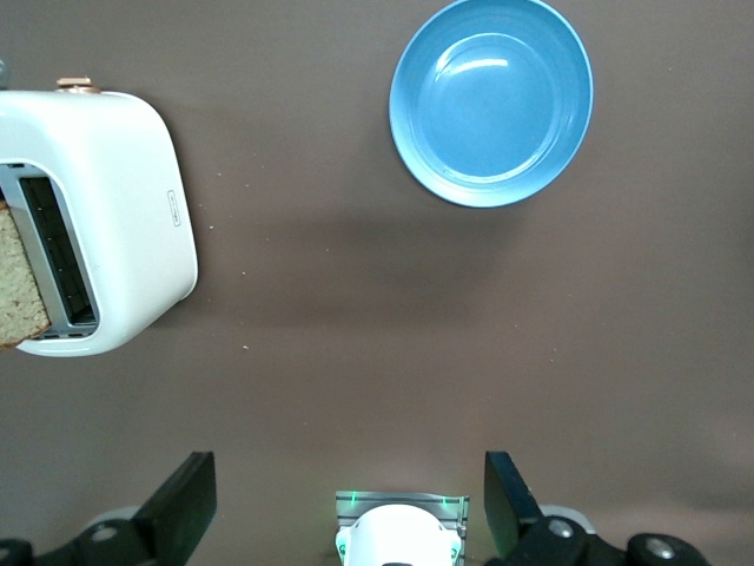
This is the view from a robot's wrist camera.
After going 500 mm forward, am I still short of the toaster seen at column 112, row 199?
no
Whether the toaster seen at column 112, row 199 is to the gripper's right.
no
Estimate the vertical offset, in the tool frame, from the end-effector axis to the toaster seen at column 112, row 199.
up: 116 mm
